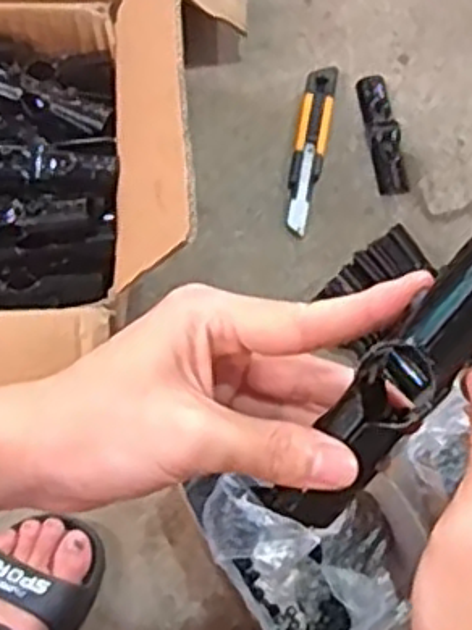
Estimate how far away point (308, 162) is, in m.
0.912
